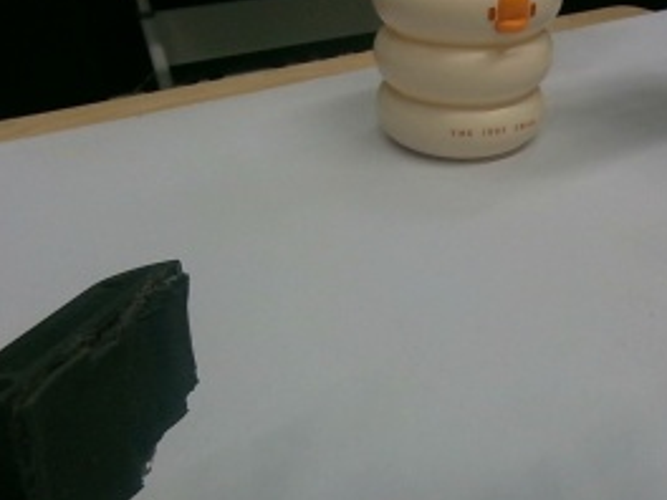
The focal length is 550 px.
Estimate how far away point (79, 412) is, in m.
0.061
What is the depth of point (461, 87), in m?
0.284
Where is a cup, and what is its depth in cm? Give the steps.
Position in the image: (468, 59)
Endpoints: (377, 61), (549, 61)
Span in the image = 549 - 377 = 172 px
Actual span ≈ 9.3 cm
Distance from the camera = focal length * actual span / span in the image = 550 * 9.3 / 172 = 29.7 cm
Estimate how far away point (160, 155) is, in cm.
32.5
